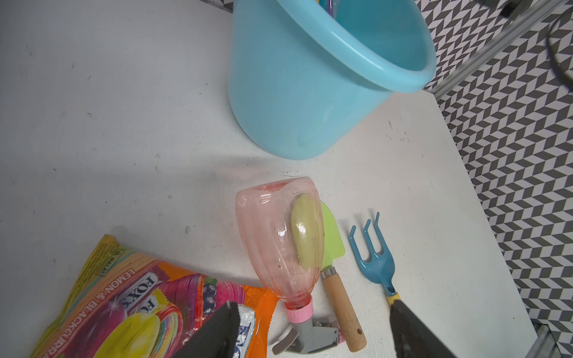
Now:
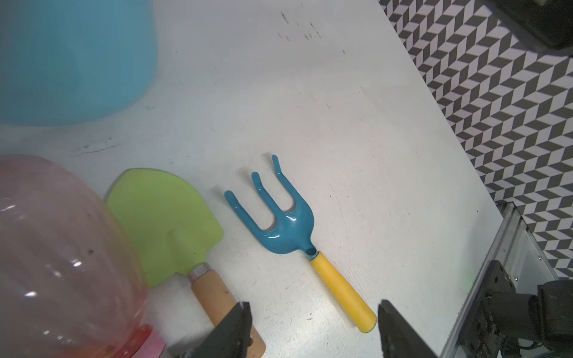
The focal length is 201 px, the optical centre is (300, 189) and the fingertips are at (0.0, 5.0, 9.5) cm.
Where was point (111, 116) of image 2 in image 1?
[301, 160]
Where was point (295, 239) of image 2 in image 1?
[379, 276]
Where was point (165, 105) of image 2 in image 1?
[324, 160]
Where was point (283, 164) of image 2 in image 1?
[379, 220]
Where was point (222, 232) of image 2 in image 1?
[344, 251]
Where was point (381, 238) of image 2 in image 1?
[434, 303]
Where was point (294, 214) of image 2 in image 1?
[382, 257]
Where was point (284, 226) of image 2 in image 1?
[375, 263]
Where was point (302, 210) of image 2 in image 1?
[387, 257]
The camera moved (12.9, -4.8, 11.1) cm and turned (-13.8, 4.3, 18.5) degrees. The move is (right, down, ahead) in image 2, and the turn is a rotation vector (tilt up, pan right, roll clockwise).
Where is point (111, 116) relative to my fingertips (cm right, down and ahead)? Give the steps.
In image 1: (301, 160)
Lens distortion: small
With the camera's turn undone = (301, 160) rotated by (13.8, -4.3, -18.5) degrees = (268, 112)
Disparity in x = 268 - 111 = 157 px
Pixels from centre = 268 - 300 = -32 px
Depth = (focal length · move right - pixels from centre · move ahead) / disparity = (201 · 12.9 - (-32) · 11.1) / 157 = (2592.9 - (-355.2)) / 157 = 2948.1 / 157 = 18.8 cm
Right of the camera ≈ -17.8 cm
Down from the camera ≈ -6.4 cm
Offset = (right, down, depth) - fingertips = (-17.8, -6.4, 18.8) - (0.0, 5.0, 9.5) = (-17.8, -11.4, 9.3) cm
Would the fingertips close on that exact spot? no
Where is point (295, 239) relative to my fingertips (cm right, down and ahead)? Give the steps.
In image 1: (379, 276)
Lens distortion: small
With the camera's turn undone = (379, 276) rotated by (13.8, -4.3, -18.5) degrees = (372, 198)
Disparity in x = 372 - 295 = 77 px
Pixels from centre = 372 - 300 = 72 px
Depth = (focal length · move right - pixels from centre · move ahead) / disparity = (201 · 12.9 - 72 · 11.1) / 77 = (2592.9 - 799.2) / 77 = 1793.7 / 77 = 23.3 cm
Right of the camera ≈ -0.6 cm
Down from the camera ≈ 5.5 cm
Offset = (right, down, depth) - fingertips = (-0.6, 5.5, 23.3) - (0.0, 5.0, 9.5) = (-0.6, 0.5, 13.8) cm
Would the fingertips close on that exact spot? no
